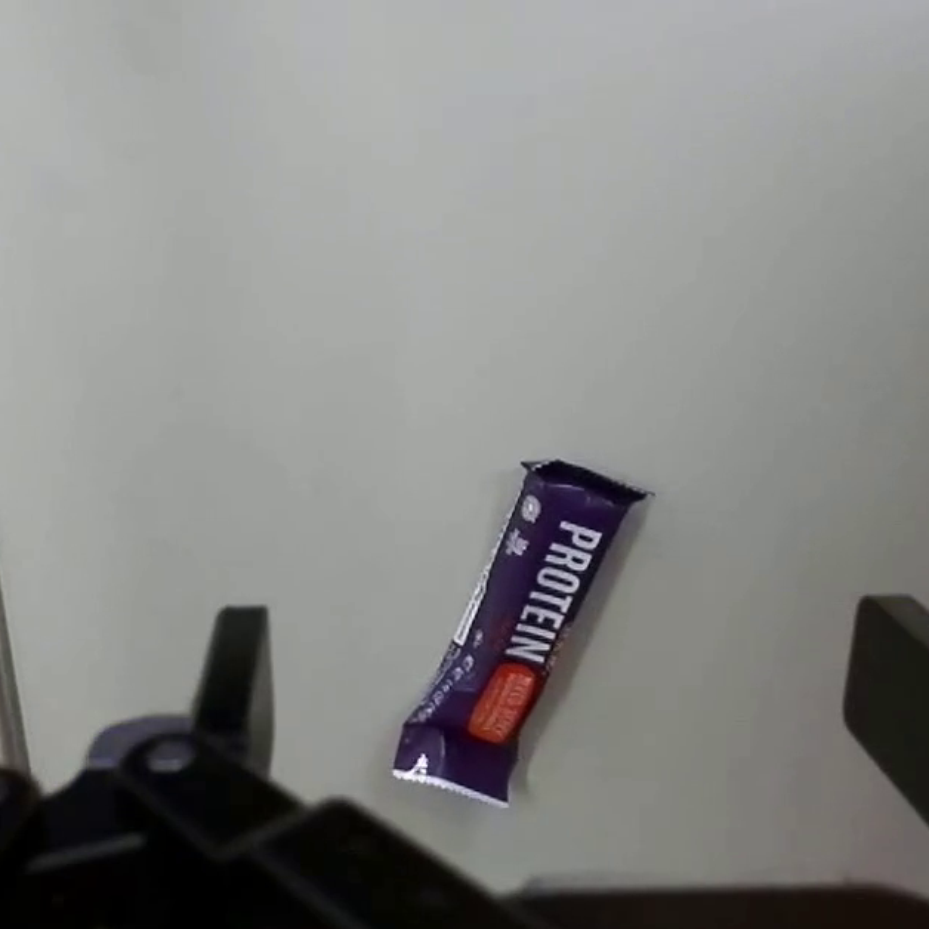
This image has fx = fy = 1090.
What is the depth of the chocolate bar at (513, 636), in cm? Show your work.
True size ≈ 13.5 cm
Endpoints: (444, 788), (589, 470)
Size in pixels = √((589 − 444)² + (788 − 470)²) = 349 px
Depth = focal length × true size / size in pixels = 1090 × 13.5 / 349 = 42.2 cm
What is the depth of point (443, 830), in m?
0.46
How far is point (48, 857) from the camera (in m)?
0.11
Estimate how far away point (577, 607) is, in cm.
40.5
